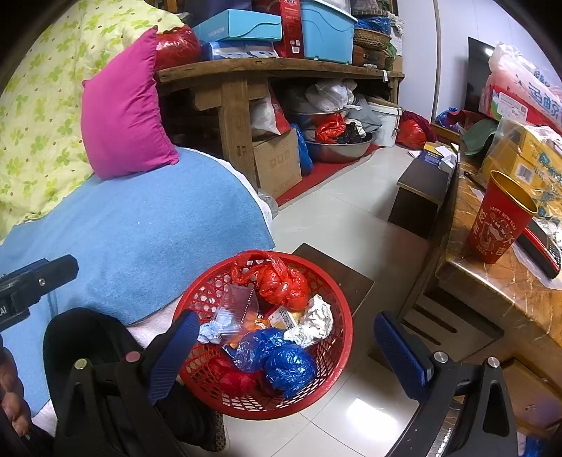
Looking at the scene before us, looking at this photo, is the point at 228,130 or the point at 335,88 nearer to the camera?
the point at 228,130

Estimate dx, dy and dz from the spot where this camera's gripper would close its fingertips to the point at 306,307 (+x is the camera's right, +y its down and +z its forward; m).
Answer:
(0.031, 0.049, 0.173)

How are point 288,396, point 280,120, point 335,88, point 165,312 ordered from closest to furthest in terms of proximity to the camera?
point 288,396 → point 165,312 → point 280,120 → point 335,88

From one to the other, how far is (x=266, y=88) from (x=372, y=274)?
2.507 feet

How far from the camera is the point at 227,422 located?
0.429 meters

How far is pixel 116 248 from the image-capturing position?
0.278 metres

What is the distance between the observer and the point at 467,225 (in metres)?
0.204

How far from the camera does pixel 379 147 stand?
148.3 centimetres

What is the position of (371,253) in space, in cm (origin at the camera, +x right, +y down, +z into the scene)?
(33.1, 1.9, 77.6)

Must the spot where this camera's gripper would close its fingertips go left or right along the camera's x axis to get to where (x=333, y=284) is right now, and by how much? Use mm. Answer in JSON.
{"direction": "right", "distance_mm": 66}

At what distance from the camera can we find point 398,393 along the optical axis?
438mm

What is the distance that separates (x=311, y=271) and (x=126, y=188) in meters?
0.467

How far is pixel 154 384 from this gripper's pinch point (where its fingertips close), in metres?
0.088

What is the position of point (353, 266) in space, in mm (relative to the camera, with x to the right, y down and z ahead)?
(246, 66, 744)

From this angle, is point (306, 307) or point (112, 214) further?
point (112, 214)

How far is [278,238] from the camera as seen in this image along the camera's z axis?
87.4 cm

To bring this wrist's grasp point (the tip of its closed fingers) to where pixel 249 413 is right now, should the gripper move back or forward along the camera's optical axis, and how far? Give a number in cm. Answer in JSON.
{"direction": "forward", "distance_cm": 5.4}

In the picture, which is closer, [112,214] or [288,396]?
[288,396]

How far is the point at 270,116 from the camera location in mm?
737

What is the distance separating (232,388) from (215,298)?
5.95 inches

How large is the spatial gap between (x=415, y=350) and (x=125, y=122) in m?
0.583

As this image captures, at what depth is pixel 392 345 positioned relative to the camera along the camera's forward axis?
3.20 inches

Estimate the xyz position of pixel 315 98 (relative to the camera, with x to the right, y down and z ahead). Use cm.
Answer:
(17.0, -81.2, 96.1)

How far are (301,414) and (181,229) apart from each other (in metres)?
0.521

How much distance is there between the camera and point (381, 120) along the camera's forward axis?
4.324ft

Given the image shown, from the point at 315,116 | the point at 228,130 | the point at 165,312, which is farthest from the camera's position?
the point at 315,116

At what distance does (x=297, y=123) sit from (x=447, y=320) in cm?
123.0
